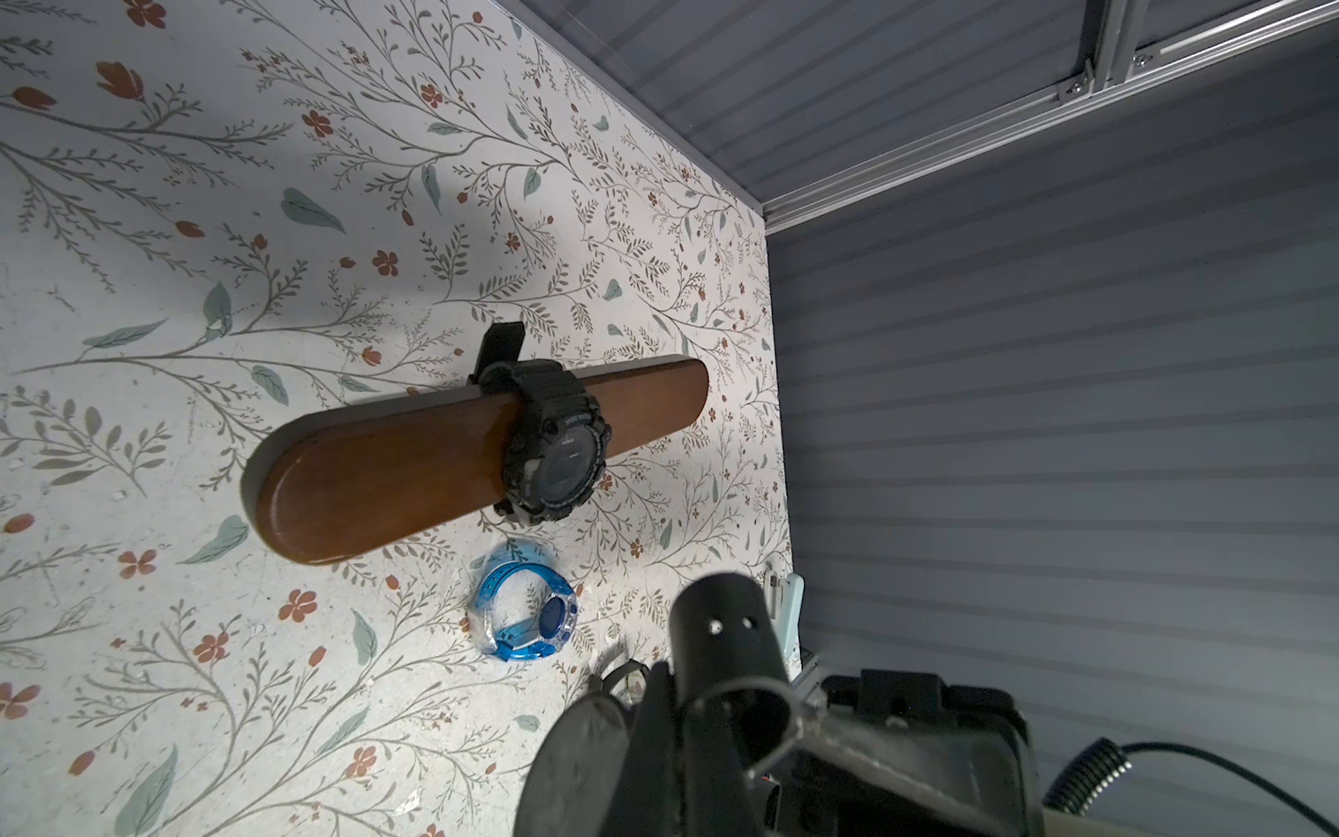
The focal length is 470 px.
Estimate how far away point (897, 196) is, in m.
0.74
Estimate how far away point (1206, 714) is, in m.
0.53
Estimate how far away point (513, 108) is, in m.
0.40
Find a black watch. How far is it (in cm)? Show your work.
Position in the image: (560, 437)
Endpoints: (533, 360), (562, 518)
Apparent size = √((562 - 533)² + (518 - 360)²) = 161 px
True size ≈ 6.7 cm
Depth = focal length × true size / apparent size = 470 × 6.7 / 161 = 19.6 cm
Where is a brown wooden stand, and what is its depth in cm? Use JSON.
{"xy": [369, 472], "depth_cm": 15.3}
